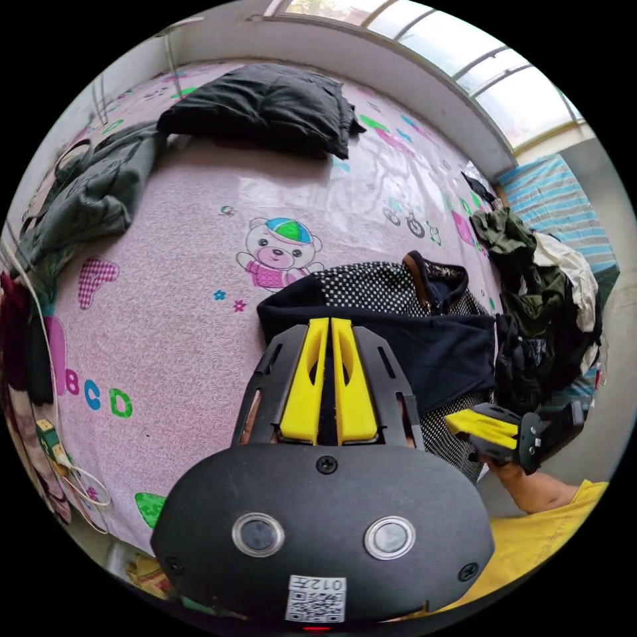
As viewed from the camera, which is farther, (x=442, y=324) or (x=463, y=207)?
(x=463, y=207)

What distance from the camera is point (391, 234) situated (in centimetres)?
36.5

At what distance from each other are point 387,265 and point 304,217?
0.550ft

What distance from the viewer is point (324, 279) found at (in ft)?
0.863

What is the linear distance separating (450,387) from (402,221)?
391mm

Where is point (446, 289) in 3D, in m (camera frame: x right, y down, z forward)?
(0.292, -0.081, 0.379)

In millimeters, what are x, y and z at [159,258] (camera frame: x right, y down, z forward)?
(-245, -99, 206)

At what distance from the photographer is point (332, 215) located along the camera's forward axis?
1.042ft

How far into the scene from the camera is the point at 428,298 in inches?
13.42

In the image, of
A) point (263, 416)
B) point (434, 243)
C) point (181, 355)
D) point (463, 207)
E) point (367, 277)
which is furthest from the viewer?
point (463, 207)

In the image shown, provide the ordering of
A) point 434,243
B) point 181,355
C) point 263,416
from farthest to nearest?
point 434,243
point 181,355
point 263,416

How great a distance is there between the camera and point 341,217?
32.4 centimetres

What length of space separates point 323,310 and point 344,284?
60 millimetres

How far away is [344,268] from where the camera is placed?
281mm

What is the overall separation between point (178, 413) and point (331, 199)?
1.470 feet

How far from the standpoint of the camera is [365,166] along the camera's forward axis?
0.385m

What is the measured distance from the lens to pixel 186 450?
0.609ft

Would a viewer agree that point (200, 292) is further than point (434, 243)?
No

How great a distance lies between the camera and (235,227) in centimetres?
25.3

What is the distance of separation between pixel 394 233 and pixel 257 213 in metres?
0.289

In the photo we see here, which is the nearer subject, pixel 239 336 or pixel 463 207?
pixel 239 336

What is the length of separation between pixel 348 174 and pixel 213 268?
369 mm

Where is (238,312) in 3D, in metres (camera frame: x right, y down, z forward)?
(-0.115, -0.016, 0.241)
